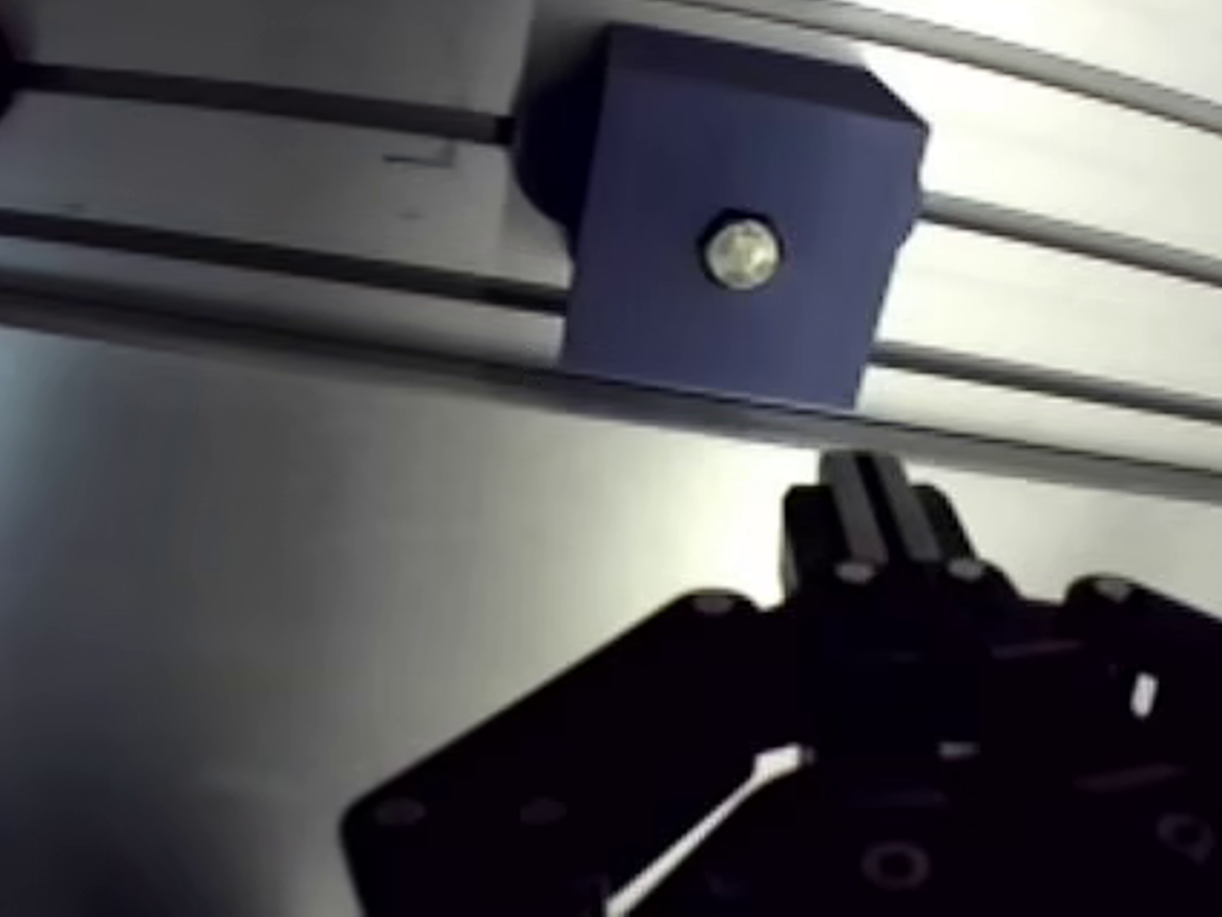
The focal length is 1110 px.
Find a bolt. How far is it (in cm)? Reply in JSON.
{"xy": [740, 242], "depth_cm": 25.0}
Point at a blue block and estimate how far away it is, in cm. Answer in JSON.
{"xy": [734, 130], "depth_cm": 24.1}
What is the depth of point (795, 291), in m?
0.258
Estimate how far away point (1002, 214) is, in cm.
33.2
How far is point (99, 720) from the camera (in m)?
0.399
